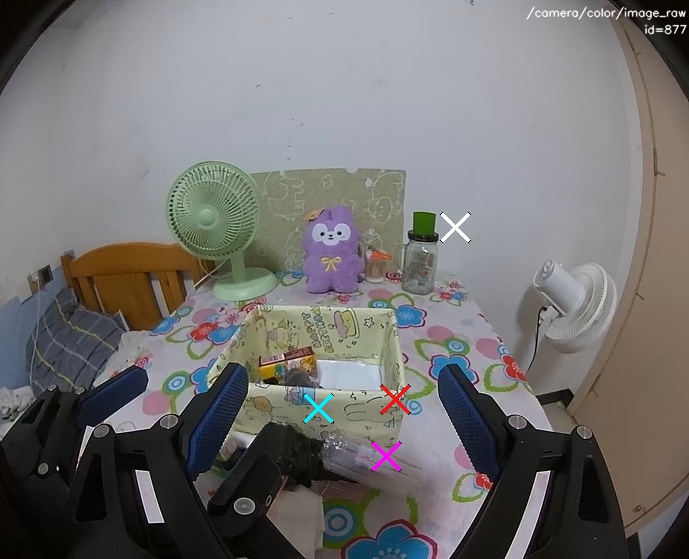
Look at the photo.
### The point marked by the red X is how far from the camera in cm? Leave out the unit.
21.9

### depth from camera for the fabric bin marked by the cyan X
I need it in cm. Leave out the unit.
22.8

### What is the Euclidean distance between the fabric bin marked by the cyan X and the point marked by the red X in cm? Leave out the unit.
7.0

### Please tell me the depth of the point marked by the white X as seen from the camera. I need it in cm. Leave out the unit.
67.0

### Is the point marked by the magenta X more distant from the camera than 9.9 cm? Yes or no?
Yes

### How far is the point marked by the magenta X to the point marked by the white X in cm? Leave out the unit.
63.0

